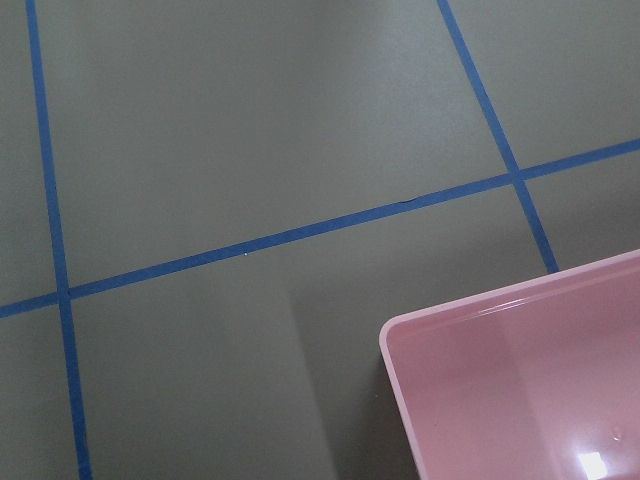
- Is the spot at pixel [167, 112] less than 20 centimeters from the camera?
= no
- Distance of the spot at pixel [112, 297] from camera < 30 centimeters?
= no
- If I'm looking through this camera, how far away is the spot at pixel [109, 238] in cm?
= 41.1
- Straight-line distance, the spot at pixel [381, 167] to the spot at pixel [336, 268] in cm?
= 10.1
